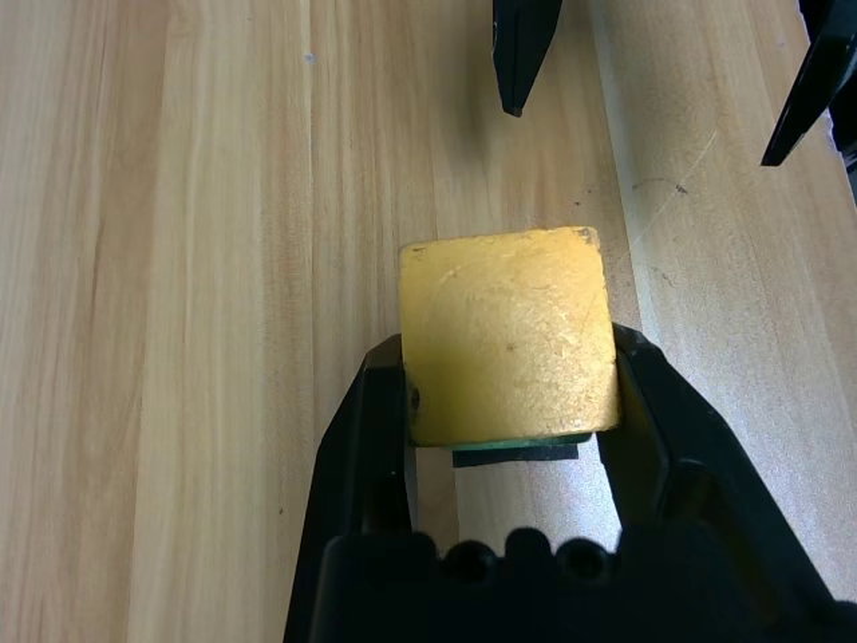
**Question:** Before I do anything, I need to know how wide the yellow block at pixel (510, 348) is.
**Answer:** 41 mm.

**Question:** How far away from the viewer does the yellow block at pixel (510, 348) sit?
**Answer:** 103 mm.

